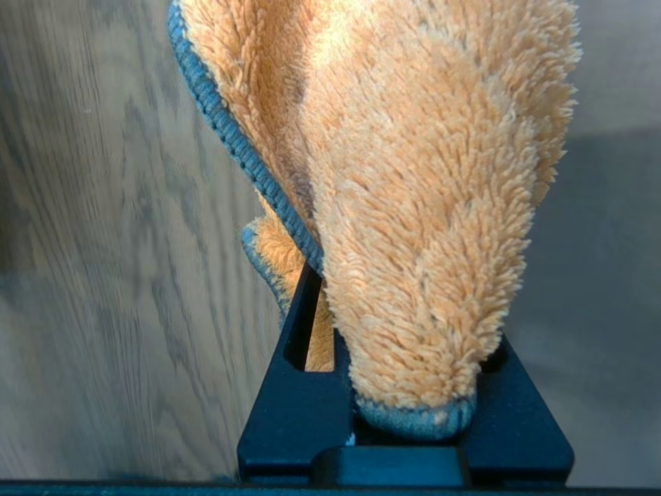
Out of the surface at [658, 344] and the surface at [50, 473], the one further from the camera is the surface at [50, 473].
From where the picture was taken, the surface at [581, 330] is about one hundred ninety-six millimetres away.
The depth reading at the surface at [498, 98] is sixty-two millimetres.
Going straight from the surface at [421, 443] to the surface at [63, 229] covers three hundred seventy-one millimetres.
